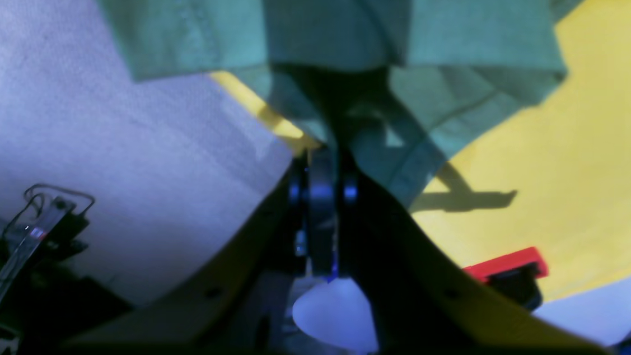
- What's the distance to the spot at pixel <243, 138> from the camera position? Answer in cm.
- Close to 13.7 centimetres.
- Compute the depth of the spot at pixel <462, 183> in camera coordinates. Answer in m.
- About 0.153 metres from the camera.
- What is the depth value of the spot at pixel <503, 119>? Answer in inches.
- 4.8 inches from the camera.
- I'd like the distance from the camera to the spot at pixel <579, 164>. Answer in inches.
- The spot at pixel <579, 164> sits about 5.6 inches away.
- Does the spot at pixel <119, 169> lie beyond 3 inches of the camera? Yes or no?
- yes
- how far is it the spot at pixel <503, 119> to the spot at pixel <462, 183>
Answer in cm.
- Looks like 4.1 centimetres.
